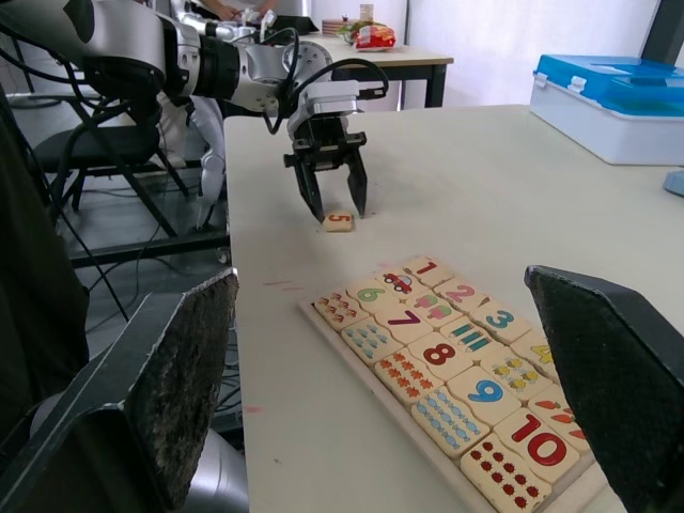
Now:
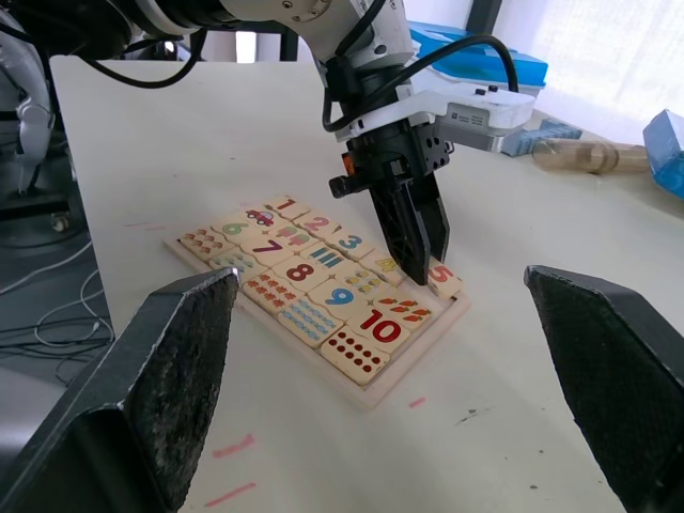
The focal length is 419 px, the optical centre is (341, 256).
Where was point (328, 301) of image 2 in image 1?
[471, 397]
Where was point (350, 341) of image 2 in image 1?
[497, 457]
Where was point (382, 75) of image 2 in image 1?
moved
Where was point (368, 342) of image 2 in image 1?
[521, 462]
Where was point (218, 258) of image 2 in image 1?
[351, 328]
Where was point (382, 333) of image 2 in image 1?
[540, 452]
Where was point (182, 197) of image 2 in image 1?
[321, 255]
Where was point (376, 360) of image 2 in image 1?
[533, 492]
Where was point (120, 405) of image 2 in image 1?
on the gripper
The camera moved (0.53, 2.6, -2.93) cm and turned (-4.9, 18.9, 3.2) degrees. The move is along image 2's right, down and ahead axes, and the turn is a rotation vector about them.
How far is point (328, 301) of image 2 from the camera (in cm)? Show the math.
In image 1: (471, 397)
Lens distortion: small
Without the rotation = (471, 397) rotated by (4.9, -18.9, -3.2) degrees = (334, 349)
Shift in y = 349 - 301 = 48 px
Pixels from centre = 349 - 256 = 93 px
Depth = (focal length * move down - pixels from centre * move ahead) / shift = (419 * 2.6 - 93 * (-2.93)) / 48 = (1089.4 - (-272.49)) / 48 = 1361.89 / 48 = 28.4 cm
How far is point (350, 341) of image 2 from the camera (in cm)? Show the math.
In image 1: (497, 457)
Lens distortion: small
Without the rotation = (497, 457) rotated by (4.9, -18.9, -3.2) degrees = (358, 399)
Shift in y = 399 - 341 = 58 px
Pixels from centre = 399 - 256 = 143 px
Depth = (focal length * move down - pixels from centre * move ahead) / shift = (419 * 2.6 - 143 * (-2.93)) / 58 = (1089.4 - (-418.99)) / 58 = 1508.39 / 58 = 26.0 cm
